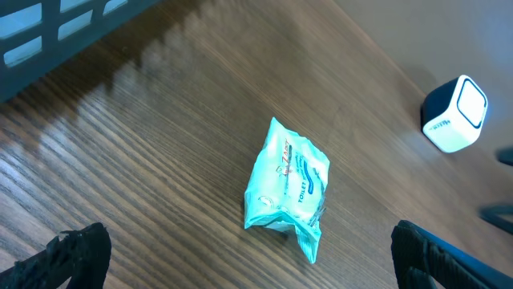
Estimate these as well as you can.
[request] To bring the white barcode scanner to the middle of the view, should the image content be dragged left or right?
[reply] Left
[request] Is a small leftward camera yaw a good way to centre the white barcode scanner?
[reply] No
